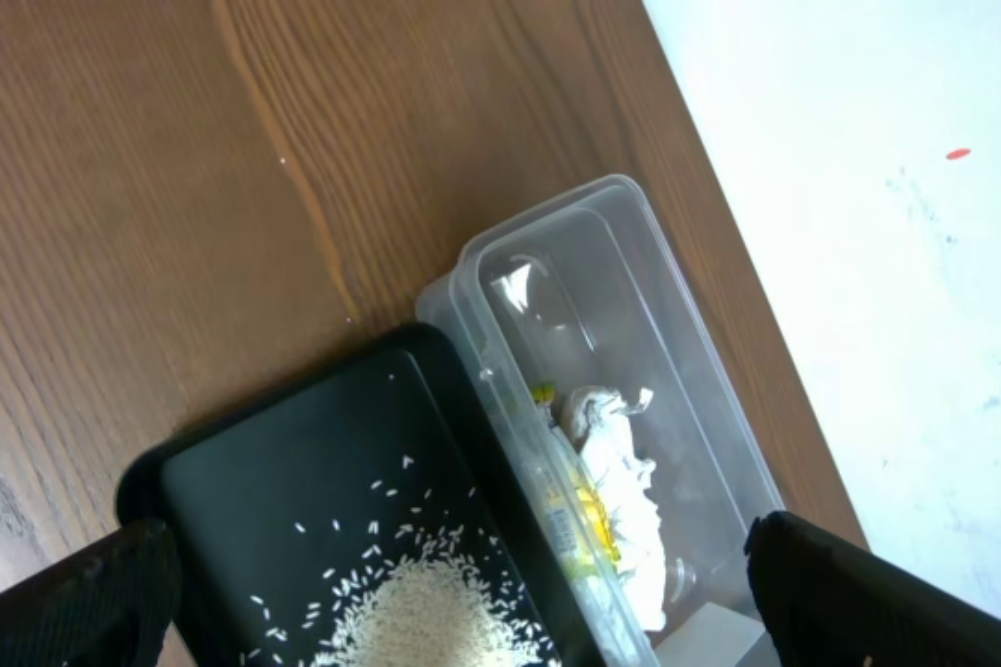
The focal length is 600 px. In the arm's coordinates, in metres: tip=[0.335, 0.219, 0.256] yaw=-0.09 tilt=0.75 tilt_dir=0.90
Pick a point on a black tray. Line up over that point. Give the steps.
Black tray: at (278, 469)
Where the gripper would land: (236, 460)
Gap right in the image: about 0.024 m
Gap up in the image: about -0.005 m
Image right, in the arm's axes = (cos(yaw), sin(yaw)) = (cos(-0.09), sin(-0.09)) = (0.996, -0.090)
Image up, in the arm's axes = (-sin(yaw), cos(yaw)) = (0.090, 0.996)
Move = gap right * image right + gap up * image up = 0.024 * (0.996, -0.090) + (-0.005) * (0.090, 0.996) = (0.023, -0.007) m
New position = tip + move = (0.335, 0.219) + (0.023, -0.007) = (0.358, 0.212) m
Length of the move = sqrt(0.023^2 + (-0.007)^2) = 0.024 m
Lined up already (within 0.02 m)? 0.024 >= 0.02, so no
